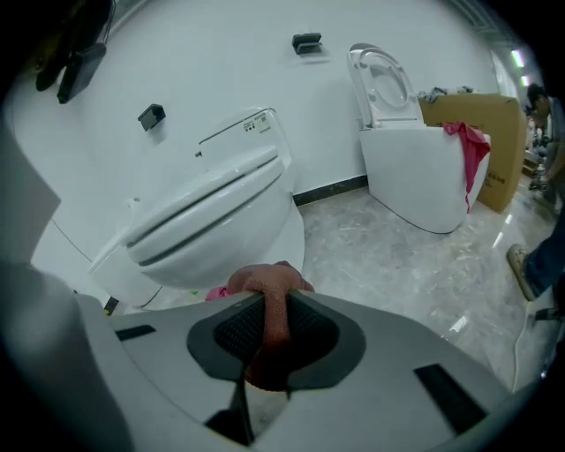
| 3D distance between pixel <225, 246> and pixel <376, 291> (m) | 0.46 |
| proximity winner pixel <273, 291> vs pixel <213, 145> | pixel <273, 291> |
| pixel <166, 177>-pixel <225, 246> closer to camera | pixel <225, 246> |
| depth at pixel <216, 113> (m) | 0.66 |
